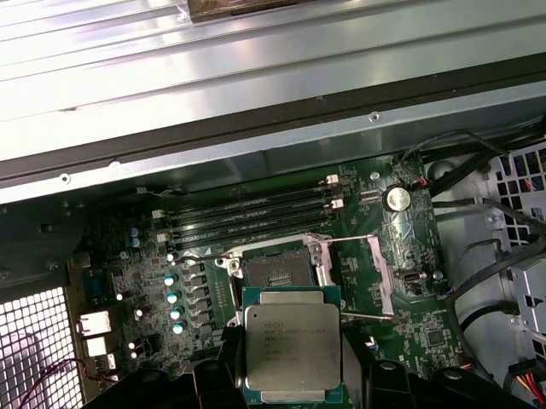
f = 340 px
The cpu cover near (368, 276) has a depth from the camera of 29 cm.
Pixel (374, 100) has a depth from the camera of 15 cm.
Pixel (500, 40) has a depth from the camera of 31 cm.
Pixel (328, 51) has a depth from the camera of 31 cm.
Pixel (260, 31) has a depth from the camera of 31 cm.
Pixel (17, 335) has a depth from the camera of 21 cm.
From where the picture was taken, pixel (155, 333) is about 29 cm away.
